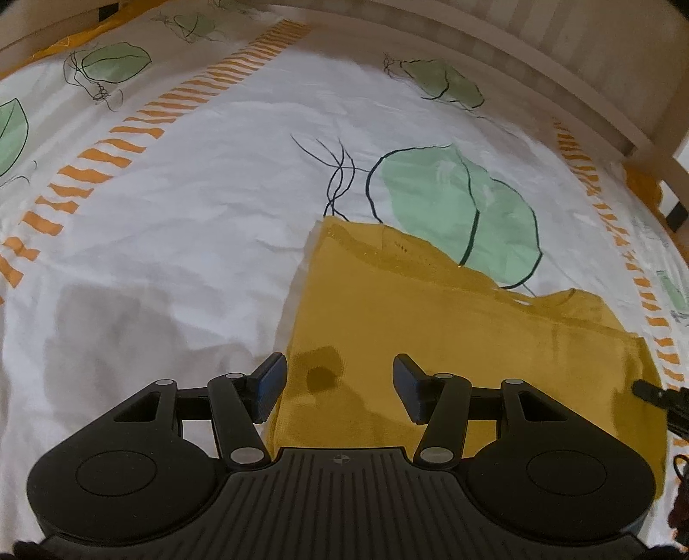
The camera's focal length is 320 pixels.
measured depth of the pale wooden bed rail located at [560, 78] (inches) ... 26.0
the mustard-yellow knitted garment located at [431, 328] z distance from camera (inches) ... 8.9
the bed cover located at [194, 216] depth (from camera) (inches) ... 9.8
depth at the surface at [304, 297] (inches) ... 8.4
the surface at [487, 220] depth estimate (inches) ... 13.3
